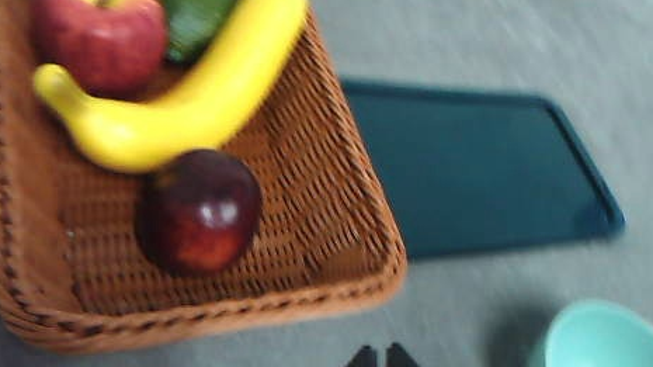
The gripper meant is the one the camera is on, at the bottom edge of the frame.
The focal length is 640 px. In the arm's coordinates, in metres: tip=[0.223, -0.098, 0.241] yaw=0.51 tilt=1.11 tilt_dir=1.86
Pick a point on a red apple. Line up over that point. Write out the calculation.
Red apple: pixel (101, 21)
Where the gripper would land: below the image
Offset right in the image ≈ -0.105 m
Offset up in the image ≈ 0.233 m
Image right, in the arm's axes = (cos(yaw), sin(yaw)) = (cos(0.51), sin(0.51)) = (0.873, 0.488)
Image up, in the arm's axes = (-sin(yaw), cos(yaw)) = (-0.488, 0.873)
Move = offset right * image right + offset up * image up = -0.105 * (0.873, 0.488) + 0.233 * (-0.488, 0.873) = (-0.205, 0.152) m
Target = tip + move = (0.223, -0.098) + (-0.205, 0.152) = (0.018, 0.054) m
Length of the move = sqrt((-0.205)^2 + 0.152^2) = 0.255 m
Lined up before the move (within 0.02 m)? 0.255 >= 0.02, so no
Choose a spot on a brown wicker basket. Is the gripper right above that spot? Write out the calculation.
Brown wicker basket: pixel (346, 176)
Where the gripper would land: below the image
Offset right in the image ≈ 0.043 m
Offset up in the image ≈ 0.203 m
Image right, in the arm's axes = (cos(yaw), sin(yaw)) = (cos(0.51), sin(0.51)) = (0.873, 0.488)
Image up, in the arm's axes = (-sin(yaw), cos(yaw)) = (-0.488, 0.873)
Move = offset right * image right + offset up * image up = 0.043 * (0.873, 0.488) + 0.203 * (-0.488, 0.873) = (-0.062, 0.198) m
Target = tip + move = (0.223, -0.098) + (-0.062, 0.198) = (0.161, 0.100) m
Length of the move = sqrt((-0.062)^2 + 0.198^2) = 0.207 m
Lined up (within 0.02 m)? 0.207 >= 0.02, so no
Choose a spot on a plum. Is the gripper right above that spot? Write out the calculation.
Plum: pixel (200, 211)
Where the gripper would land: below the image
Offset right in the image ≈ -0.035 m
Offset up in the image ≈ 0.142 m
Image right, in the arm's axes = (cos(yaw), sin(yaw)) = (cos(0.51), sin(0.51)) = (0.873, 0.488)
Image up, in the arm's axes = (-sin(yaw), cos(yaw)) = (-0.488, 0.873)
Move = offset right * image right + offset up * image up = -0.035 * (0.873, 0.488) + 0.142 * (-0.488, 0.873) = (-0.100, 0.107) m
Target = tip + move = (0.223, -0.098) + (-0.100, 0.107) = (0.123, 0.009) m
Length of the move = sqrt((-0.100)^2 + 0.107^2) = 0.146 m
Lined up (within 0.02 m)? 0.146 >= 0.02, so no
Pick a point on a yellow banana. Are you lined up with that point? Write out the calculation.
Yellow banana: pixel (183, 83)
Where the gripper would land: below the image
Offset right in the image ≈ -0.060 m
Offset up in the image ≈ 0.241 m
Image right, in the arm's axes = (cos(yaw), sin(yaw)) = (cos(0.51), sin(0.51)) = (0.873, 0.488)
Image up, in the arm's axes = (-sin(yaw), cos(yaw)) = (-0.488, 0.873)
Move = offset right * image right + offset up * image up = -0.060 * (0.873, 0.488) + 0.241 * (-0.488, 0.873) = (-0.170, 0.181) m
Target = tip + move = (0.223, -0.098) + (-0.170, 0.181) = (0.053, 0.083) m
Length of the move = sqrt((-0.170)^2 + 0.181^2) = 0.248 m
Lined up (within 0.02 m)? 0.248 >= 0.02, so no
